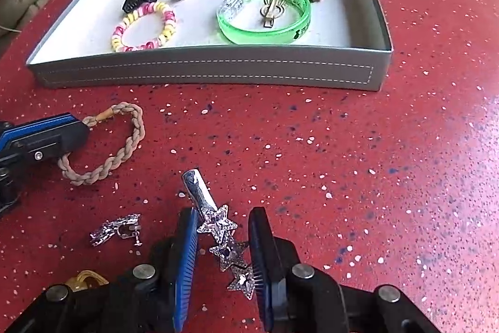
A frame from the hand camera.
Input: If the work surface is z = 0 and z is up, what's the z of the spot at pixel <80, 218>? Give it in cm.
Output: 0.0
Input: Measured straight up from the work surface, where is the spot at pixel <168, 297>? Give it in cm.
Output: 7.5
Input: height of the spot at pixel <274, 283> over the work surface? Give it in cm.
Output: 6.9
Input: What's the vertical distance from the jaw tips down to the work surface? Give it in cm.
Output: 2.1
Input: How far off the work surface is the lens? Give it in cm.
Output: 14.9
